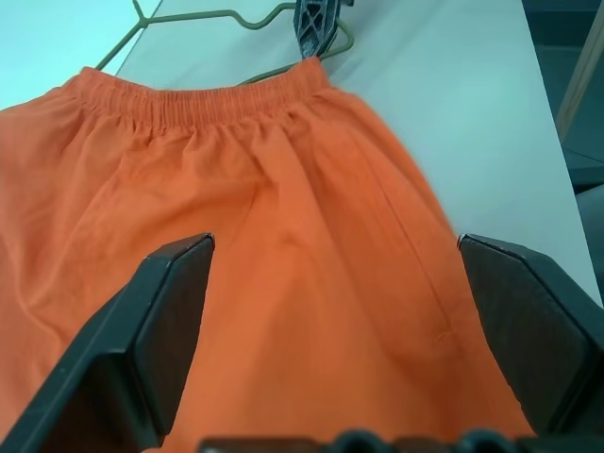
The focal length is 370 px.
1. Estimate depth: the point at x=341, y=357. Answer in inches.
6.2in
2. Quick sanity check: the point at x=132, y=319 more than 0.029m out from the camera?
yes
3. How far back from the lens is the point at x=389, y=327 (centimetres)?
16.0cm
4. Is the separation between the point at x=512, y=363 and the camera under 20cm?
yes
